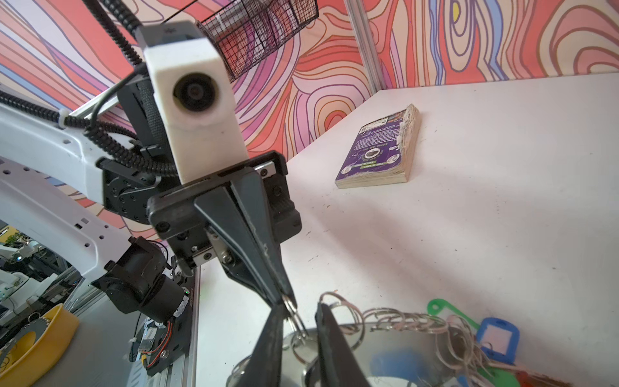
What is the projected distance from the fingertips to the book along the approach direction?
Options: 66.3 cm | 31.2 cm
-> 31.2 cm
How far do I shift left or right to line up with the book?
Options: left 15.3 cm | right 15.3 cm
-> right 15.3 cm
